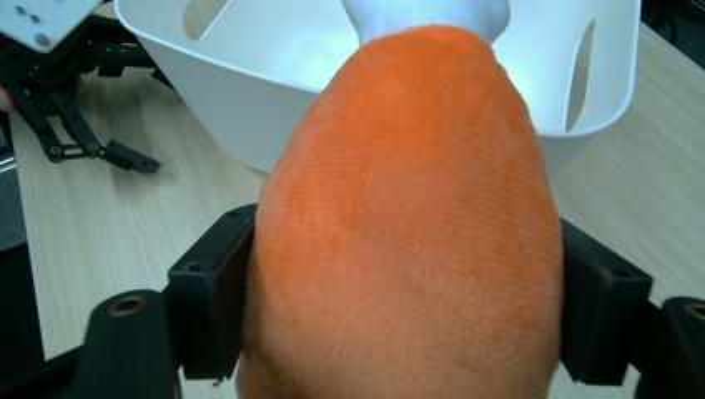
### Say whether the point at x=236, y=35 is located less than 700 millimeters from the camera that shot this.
yes

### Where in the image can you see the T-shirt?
no T-shirt in view

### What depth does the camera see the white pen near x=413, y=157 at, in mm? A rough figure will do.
not in view

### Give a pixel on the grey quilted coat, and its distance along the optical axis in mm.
can't see any grey quilted coat

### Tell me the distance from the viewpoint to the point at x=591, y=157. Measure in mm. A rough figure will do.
305

